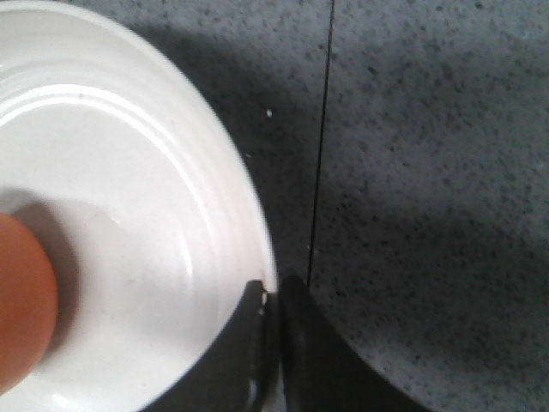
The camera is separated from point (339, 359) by 7.5 cm.
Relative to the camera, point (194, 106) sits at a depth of 14.4 cm.
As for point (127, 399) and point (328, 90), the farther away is point (328, 90).
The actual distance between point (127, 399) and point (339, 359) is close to 11.7 cm.
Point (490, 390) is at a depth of 17.4 cm.
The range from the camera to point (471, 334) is 17.6 cm.
